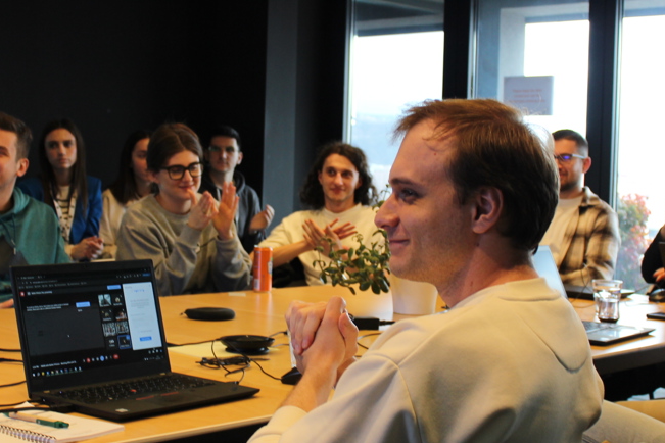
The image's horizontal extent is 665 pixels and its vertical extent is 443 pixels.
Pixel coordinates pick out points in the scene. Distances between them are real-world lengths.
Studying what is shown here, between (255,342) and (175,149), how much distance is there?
1.52m

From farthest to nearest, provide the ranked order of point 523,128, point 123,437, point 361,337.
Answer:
point 361,337 → point 123,437 → point 523,128

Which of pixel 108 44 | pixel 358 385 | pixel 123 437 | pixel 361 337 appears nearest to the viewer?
pixel 358 385

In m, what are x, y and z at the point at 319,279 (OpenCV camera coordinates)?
(-0.06, 0.26, 4.12)

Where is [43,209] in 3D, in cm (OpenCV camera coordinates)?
(-112, -5, 351)

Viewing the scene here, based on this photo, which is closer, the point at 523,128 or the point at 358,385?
the point at 358,385

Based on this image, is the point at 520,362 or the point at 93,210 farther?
the point at 93,210

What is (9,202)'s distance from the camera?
11.1 feet

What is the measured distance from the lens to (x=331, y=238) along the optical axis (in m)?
3.29

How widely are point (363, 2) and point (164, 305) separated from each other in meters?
4.45

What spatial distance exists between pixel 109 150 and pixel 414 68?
2.29 meters

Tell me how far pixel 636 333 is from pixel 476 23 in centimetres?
403

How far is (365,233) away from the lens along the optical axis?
4.15 meters

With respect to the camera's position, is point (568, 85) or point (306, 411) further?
point (568, 85)

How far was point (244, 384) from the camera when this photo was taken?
202 centimetres

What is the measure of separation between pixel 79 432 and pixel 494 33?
537 cm

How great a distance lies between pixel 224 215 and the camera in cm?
367

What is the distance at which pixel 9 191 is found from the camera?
3.37 meters

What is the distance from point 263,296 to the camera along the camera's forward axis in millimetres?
3498

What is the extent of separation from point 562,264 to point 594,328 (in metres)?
1.36

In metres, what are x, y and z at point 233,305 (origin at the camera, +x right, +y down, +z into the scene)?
(-0.35, 0.30, 3.22)

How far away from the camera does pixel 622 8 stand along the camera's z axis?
5.84m

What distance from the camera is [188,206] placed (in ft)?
12.3
